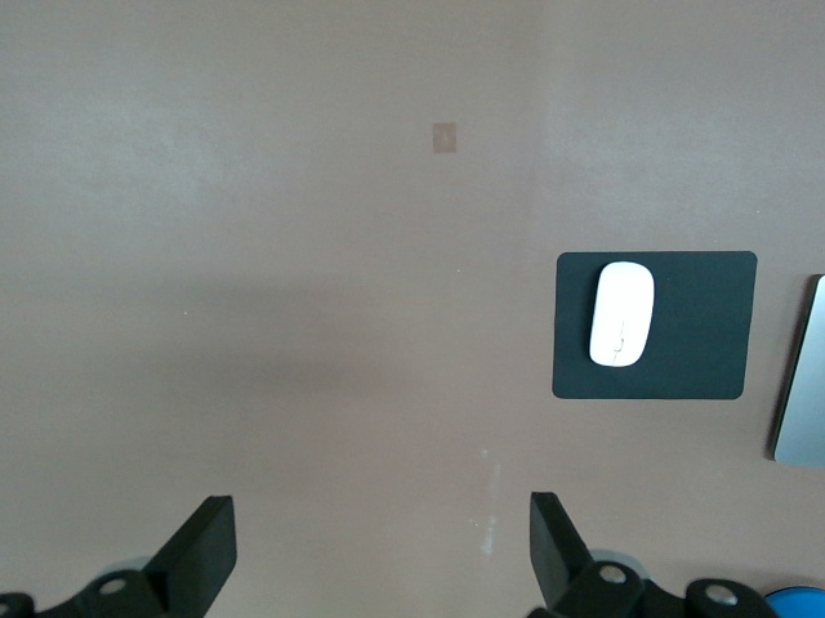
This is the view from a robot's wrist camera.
Which horizontal and vertical shift centers the end effector on the mouse near 623,312, in cm? 22.4 cm to the right, then 3.4 cm up
how far till the fingertips are even with the mouse near 623,312
Measure in cm. 35.7 cm
